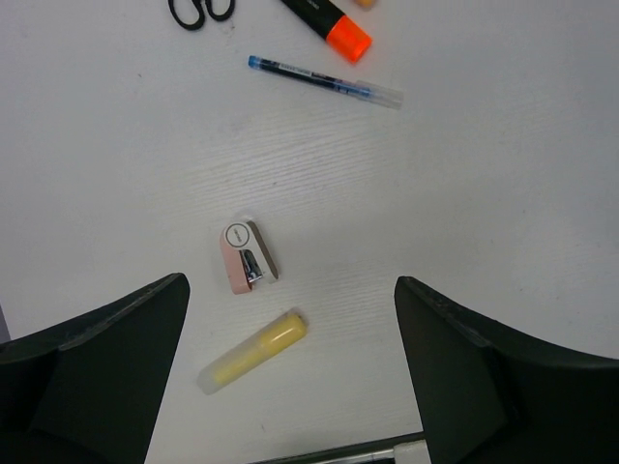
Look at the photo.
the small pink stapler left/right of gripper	left
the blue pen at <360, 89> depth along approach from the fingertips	23.3 cm
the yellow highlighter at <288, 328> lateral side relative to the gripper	left
